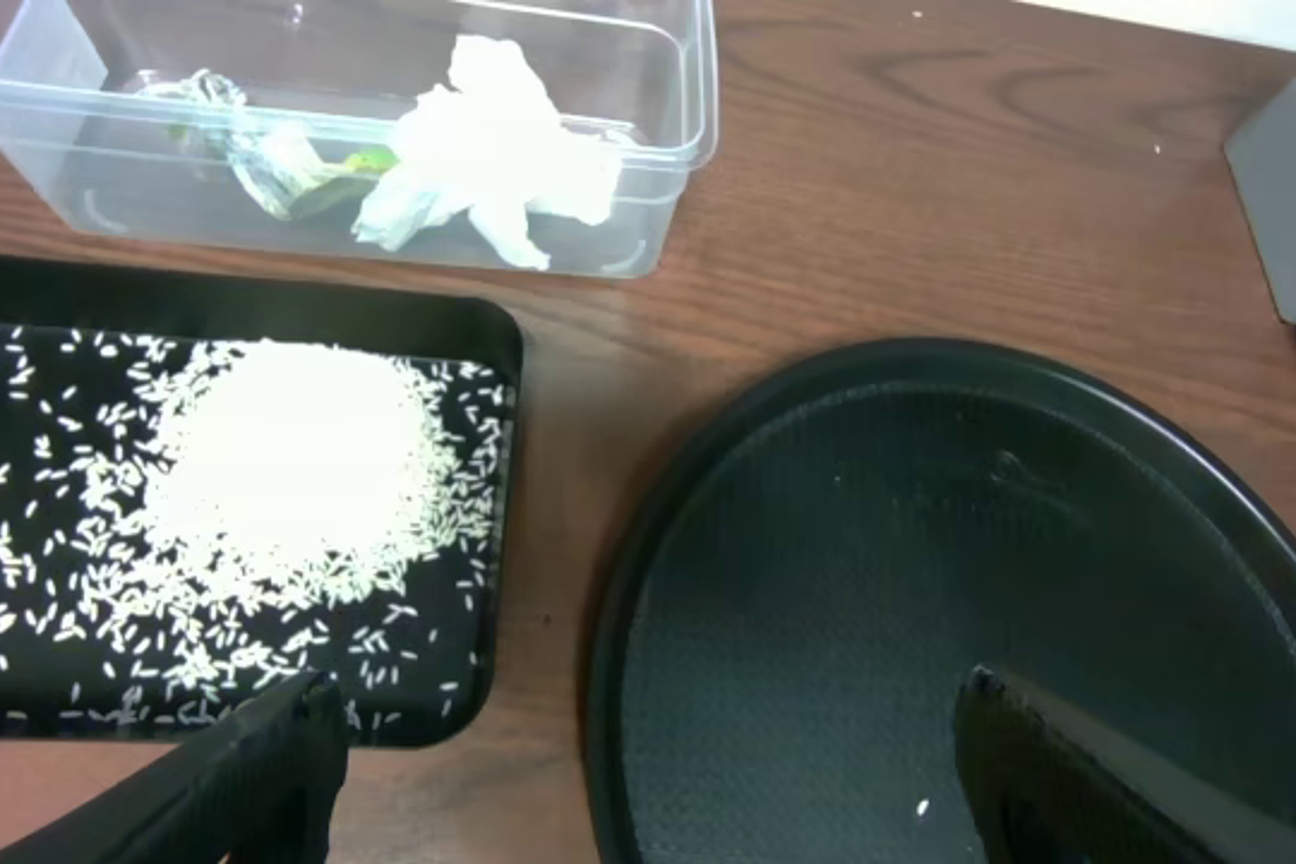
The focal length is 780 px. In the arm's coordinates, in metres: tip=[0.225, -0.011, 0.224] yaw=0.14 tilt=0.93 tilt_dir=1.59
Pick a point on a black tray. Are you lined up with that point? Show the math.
Black tray: pixel (932, 514)
Spot straight below the gripper: (551, 788)
Gap right in the picture ≈ 0.174 m
Gap up in the picture ≈ 0.121 m
Picture right, in the arm's axes = (cos(yaw), sin(yaw)) = (cos(0.14), sin(0.14)) = (0.990, 0.140)
Picture up, in the arm's axes = (-sin(yaw), cos(yaw)) = (-0.140, 0.990)
Move = gap right * picture right + gap up * picture up = 0.174 * (0.990, 0.140) + 0.121 * (-0.140, 0.990) = (0.155, 0.144) m
New position = tip + move = (0.225, -0.011) + (0.155, 0.144) = (0.380, 0.133) m
Distance to move = sqrt(0.155^2 + 0.144^2) = 0.212 m
Lined up (within 0.02 m)? 0.212 >= 0.02, so no
